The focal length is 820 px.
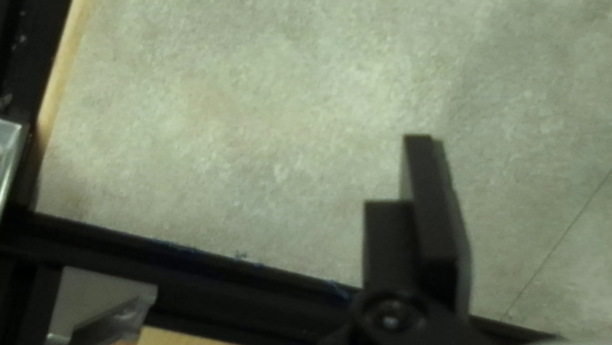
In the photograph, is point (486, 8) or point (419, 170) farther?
point (486, 8)

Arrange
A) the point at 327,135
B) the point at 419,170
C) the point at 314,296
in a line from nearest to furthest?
the point at 419,170 → the point at 327,135 → the point at 314,296

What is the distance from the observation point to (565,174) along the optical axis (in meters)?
0.263

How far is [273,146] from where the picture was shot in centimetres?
24.7

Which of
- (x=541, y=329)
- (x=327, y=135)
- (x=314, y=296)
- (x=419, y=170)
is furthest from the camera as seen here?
(x=541, y=329)

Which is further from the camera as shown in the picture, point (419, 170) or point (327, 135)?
point (327, 135)

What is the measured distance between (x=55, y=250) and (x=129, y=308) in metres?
0.028

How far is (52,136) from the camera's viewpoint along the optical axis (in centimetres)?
23.7

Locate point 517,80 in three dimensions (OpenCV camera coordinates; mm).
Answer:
(63, -27, 241)

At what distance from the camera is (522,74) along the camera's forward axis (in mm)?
239

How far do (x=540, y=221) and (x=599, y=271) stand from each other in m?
0.036

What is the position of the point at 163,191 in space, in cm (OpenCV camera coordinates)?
(-4.3, 0.6, 25.2)

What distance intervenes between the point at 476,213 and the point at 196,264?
0.305 ft

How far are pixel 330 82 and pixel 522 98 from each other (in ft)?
0.194

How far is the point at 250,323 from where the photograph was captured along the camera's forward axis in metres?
0.266

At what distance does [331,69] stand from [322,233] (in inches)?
2.42

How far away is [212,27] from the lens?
221 millimetres

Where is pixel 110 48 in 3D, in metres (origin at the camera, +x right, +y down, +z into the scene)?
(-0.053, -0.034, 0.222)

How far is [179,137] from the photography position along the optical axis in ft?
0.791

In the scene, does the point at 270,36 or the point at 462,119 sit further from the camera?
the point at 462,119

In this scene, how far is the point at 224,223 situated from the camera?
0.262m

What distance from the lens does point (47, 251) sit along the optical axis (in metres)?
0.241

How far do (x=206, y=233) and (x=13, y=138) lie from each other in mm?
66
